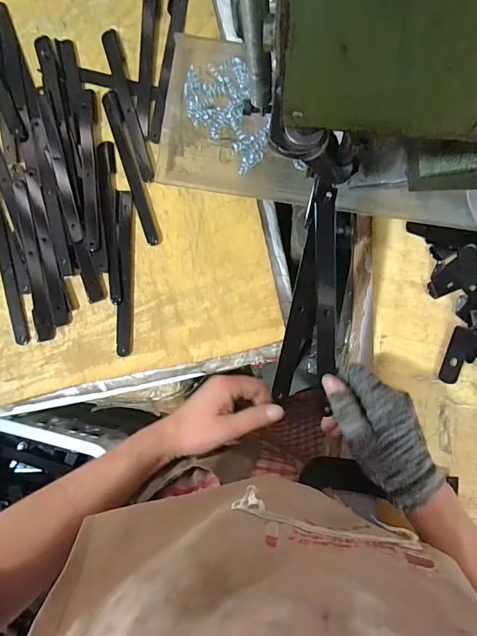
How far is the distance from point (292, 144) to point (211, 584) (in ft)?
0.652

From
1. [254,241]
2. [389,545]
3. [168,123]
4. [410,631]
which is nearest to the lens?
[410,631]

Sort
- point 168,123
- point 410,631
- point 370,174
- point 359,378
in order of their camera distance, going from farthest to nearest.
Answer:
point 168,123 → point 359,378 → point 370,174 → point 410,631

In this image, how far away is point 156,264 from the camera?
1.766 feet

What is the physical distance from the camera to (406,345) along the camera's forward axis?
17.11 inches

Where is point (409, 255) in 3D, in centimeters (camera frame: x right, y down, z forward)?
(18.7, -6.9, 44.1)

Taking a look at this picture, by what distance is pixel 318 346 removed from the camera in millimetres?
384

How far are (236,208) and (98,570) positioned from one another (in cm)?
42.4

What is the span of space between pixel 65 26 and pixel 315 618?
72.4 centimetres

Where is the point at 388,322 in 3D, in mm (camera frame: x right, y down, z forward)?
(162, 5, 437)

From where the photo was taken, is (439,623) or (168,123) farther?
(168,123)

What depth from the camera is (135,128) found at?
1.799ft

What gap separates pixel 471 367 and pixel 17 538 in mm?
459

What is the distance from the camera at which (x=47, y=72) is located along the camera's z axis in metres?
0.559

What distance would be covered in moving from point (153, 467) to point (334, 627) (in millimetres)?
274

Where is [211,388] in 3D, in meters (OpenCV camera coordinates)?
(-0.029, 0.075, 0.431)

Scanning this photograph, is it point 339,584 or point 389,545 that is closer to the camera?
point 339,584

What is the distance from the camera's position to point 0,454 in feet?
2.148

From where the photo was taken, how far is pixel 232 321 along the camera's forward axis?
518mm

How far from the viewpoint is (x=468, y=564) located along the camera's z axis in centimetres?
31.3

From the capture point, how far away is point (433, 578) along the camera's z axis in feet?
0.664

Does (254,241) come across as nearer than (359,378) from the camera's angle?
No

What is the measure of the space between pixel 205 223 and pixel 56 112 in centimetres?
25.9
